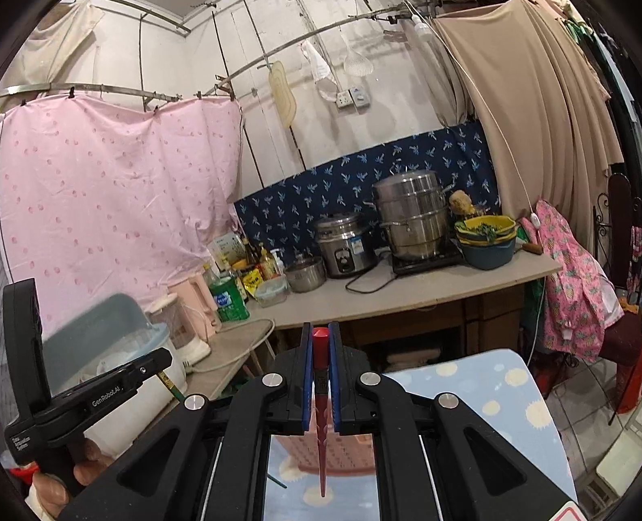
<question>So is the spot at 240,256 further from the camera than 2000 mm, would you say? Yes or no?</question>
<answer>no</answer>
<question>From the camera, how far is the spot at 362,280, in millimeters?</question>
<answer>1031</answer>
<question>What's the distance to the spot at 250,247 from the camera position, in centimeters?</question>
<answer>134.4</answer>
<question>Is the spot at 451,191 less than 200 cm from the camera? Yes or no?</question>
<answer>yes</answer>
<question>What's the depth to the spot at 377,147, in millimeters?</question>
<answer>1128</answer>
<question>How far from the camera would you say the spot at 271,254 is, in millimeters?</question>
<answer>1333</answer>
